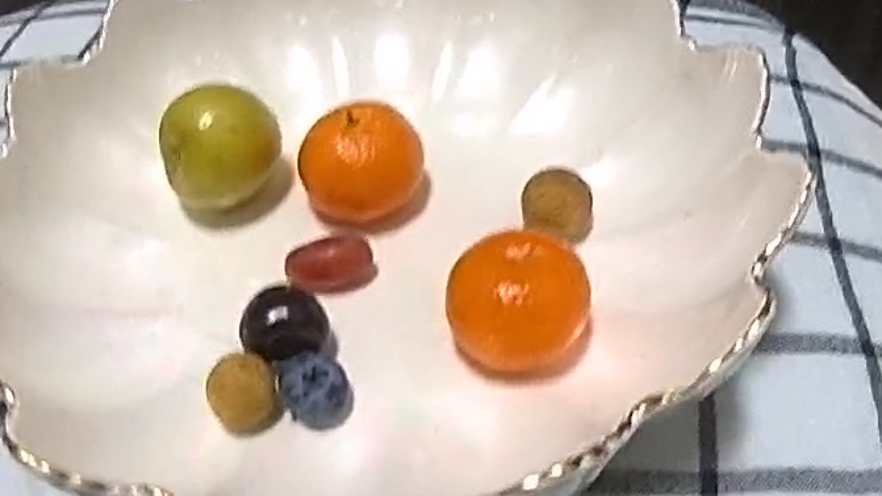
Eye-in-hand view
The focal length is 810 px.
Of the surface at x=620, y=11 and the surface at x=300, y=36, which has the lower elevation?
It's the surface at x=300, y=36.

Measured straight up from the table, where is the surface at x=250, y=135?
Its height is 4.1 centimetres.

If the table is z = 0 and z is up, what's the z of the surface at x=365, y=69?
It's 1.7 centimetres up.

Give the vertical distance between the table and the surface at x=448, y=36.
It's 2.9 centimetres up.

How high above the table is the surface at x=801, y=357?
Its height is 0.0 centimetres.

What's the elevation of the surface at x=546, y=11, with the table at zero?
Its height is 4.5 centimetres.

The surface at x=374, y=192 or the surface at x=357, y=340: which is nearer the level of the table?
The surface at x=357, y=340 is lower.

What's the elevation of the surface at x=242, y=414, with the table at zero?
Its height is 1.7 centimetres.

